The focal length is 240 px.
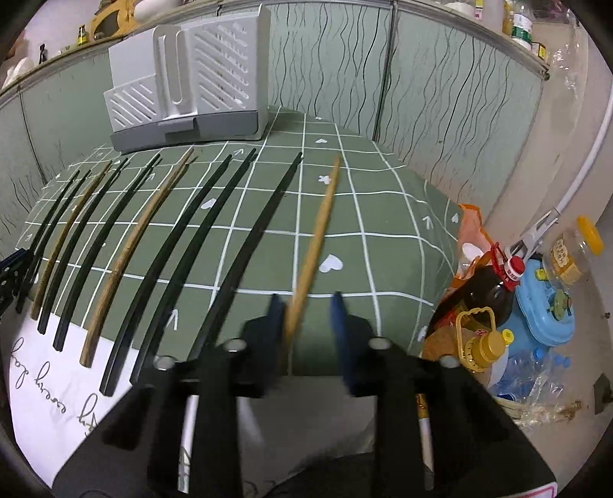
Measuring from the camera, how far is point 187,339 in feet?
0.365

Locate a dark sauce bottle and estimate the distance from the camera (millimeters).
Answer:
(487, 283), 365 millimeters

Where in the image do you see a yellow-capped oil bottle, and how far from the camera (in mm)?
(478, 344), 240 mm

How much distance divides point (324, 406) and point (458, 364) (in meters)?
0.066

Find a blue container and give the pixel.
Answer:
(543, 306)

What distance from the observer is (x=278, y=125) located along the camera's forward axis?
0.321 m

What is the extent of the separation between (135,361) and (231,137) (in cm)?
26.5

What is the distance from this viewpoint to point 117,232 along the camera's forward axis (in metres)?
0.156

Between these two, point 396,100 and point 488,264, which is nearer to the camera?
point 488,264

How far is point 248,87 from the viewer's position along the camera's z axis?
223 millimetres

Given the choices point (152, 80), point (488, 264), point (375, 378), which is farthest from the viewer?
point (488, 264)

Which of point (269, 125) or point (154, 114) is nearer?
point (154, 114)

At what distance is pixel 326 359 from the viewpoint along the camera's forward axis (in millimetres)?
109

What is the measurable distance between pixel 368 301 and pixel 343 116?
1.788 ft

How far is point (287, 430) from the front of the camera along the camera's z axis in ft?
0.278

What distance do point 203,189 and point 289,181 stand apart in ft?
0.260

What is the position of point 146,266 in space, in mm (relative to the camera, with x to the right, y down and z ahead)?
(-111, 15, 139)

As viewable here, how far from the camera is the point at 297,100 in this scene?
1.748ft

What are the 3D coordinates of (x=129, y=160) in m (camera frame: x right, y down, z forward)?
(-0.242, -0.117, 0.244)

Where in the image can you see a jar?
(571, 252)

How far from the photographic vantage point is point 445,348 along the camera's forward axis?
11.22 inches
